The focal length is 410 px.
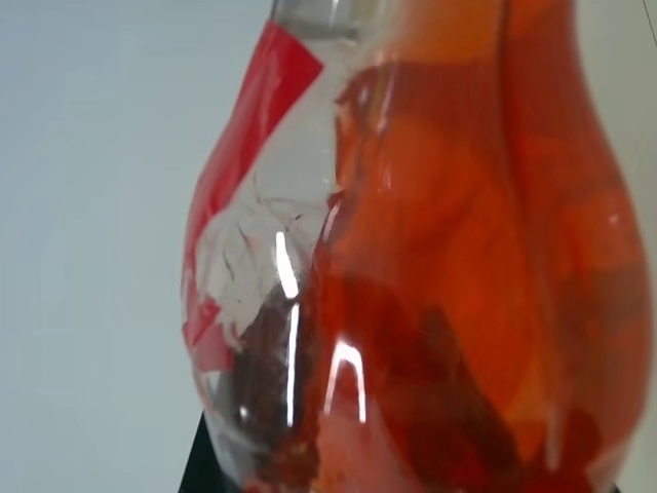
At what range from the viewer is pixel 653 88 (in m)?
0.21

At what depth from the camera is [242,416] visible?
74 millimetres

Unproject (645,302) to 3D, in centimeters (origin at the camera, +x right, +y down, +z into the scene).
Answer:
(15.0, 2.6, 18.9)

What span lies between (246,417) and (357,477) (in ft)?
0.07

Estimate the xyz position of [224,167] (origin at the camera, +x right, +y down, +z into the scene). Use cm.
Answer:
(-6.5, -5.0, 25.2)

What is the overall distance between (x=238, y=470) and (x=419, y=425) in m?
0.03

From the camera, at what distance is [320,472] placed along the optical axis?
68 millimetres

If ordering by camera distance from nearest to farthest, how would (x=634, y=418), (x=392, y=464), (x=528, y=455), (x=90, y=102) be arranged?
(x=392, y=464) → (x=528, y=455) → (x=634, y=418) → (x=90, y=102)

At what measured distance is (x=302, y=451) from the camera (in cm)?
6.9

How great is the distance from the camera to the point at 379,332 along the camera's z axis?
123mm

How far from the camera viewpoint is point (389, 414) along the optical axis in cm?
7.2

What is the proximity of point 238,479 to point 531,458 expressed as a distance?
82 millimetres

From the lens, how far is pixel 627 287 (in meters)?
0.21

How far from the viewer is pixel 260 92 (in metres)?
0.24

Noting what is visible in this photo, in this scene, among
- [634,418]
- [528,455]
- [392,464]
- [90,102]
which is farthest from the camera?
[90,102]

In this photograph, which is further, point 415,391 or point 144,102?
point 144,102

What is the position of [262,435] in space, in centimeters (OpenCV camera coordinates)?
(-1.2, 3.4, 7.2)

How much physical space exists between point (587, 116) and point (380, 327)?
0.25 meters

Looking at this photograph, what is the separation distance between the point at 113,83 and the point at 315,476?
1.077 ft

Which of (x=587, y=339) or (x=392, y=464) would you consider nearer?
(x=392, y=464)

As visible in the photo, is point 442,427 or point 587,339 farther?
point 587,339

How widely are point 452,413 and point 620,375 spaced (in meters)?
0.16

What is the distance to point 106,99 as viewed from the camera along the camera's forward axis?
0.992 ft
